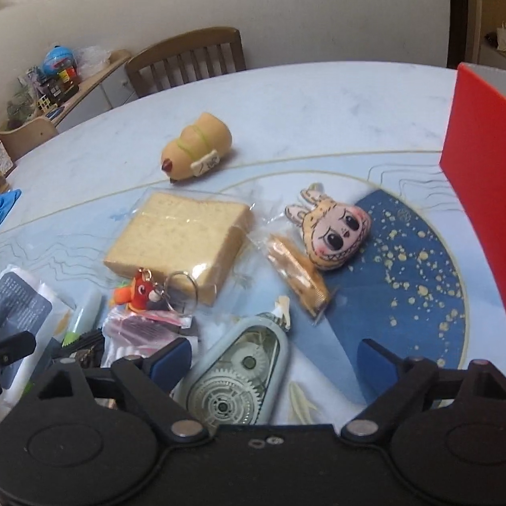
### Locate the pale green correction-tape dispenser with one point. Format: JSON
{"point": [238, 376]}

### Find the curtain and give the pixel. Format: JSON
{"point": null}

